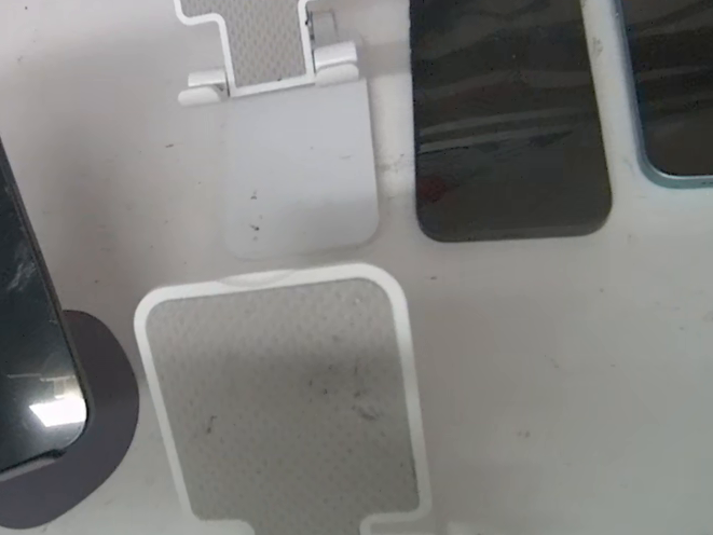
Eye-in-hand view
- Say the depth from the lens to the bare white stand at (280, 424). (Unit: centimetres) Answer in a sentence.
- The distance between the lens and the bare white stand at (280, 424) is 18.3 cm.
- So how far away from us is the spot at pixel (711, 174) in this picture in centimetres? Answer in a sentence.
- The range from the camera to the spot at pixel (711, 174) is 29.6 cm.
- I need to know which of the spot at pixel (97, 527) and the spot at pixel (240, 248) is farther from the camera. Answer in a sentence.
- In this photo, of the spot at pixel (97, 527) and the spot at pixel (240, 248), the more distant one is the spot at pixel (240, 248).
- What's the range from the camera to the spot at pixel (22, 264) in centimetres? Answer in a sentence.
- The camera sees the spot at pixel (22, 264) at a depth of 22.1 cm.
